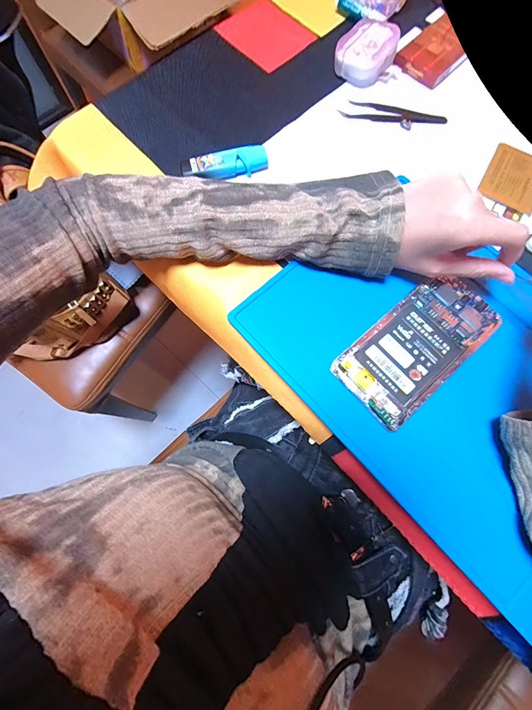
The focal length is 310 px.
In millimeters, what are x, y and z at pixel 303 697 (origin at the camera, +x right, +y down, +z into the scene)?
(22, 203, 182)

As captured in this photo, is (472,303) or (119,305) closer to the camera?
(472,303)

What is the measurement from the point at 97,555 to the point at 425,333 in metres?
0.271

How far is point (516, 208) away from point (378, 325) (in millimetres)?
194

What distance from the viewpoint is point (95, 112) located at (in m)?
0.333

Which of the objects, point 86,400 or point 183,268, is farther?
point 86,400

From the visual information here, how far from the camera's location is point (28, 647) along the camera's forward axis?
0.120 metres

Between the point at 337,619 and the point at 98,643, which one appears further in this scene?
the point at 337,619

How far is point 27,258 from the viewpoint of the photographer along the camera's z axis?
0.202 m

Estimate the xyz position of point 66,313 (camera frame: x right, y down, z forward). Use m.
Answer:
(-0.303, -0.062, 0.468)

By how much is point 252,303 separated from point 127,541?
0.189m

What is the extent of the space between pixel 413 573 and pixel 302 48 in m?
0.585

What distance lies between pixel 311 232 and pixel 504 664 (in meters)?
0.693

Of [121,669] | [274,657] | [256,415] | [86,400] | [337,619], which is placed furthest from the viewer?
[86,400]

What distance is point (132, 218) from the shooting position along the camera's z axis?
0.778ft

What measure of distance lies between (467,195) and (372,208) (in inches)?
2.49

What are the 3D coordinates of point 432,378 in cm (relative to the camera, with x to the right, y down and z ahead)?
(13.3, 1.9, 24.6)

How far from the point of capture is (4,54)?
0.606m

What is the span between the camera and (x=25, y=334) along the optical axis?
214mm

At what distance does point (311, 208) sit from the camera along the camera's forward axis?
0.239 m

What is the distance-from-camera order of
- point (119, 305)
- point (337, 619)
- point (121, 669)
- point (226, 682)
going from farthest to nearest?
point (119, 305), point (337, 619), point (226, 682), point (121, 669)

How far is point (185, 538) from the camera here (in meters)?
0.193

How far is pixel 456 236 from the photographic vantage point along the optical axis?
210mm
